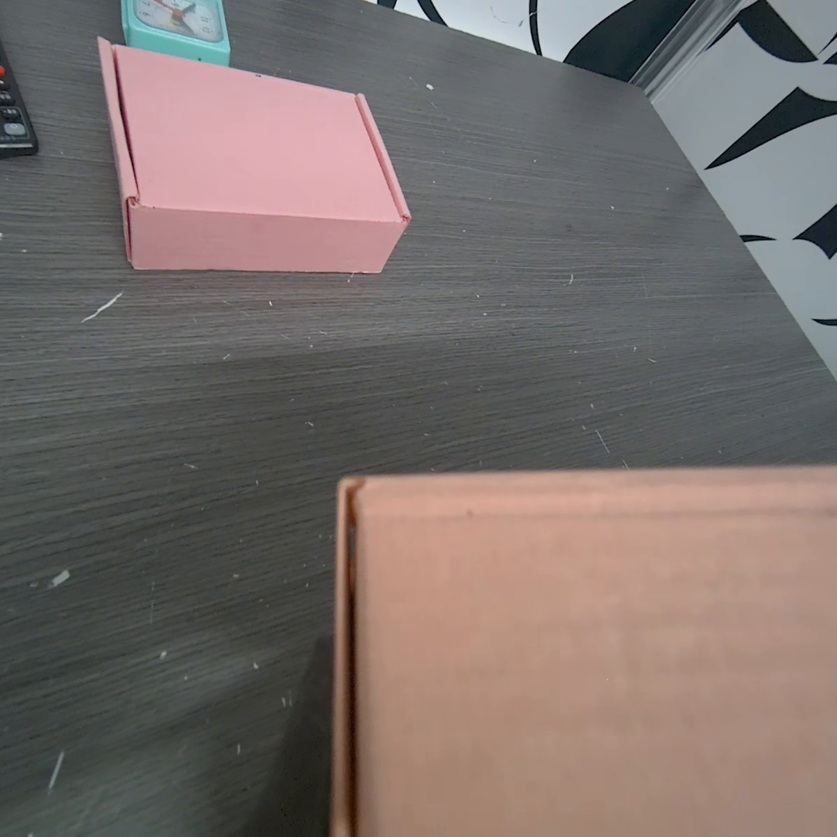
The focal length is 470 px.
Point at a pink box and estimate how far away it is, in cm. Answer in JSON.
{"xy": [254, 167], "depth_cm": 24.5}
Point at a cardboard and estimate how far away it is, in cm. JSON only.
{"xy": [631, 652], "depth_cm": 5.3}
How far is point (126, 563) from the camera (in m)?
0.186
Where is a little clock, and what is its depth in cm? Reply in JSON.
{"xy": [176, 27], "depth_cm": 28.8}
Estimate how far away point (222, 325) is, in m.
0.247
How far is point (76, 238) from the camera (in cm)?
23.6
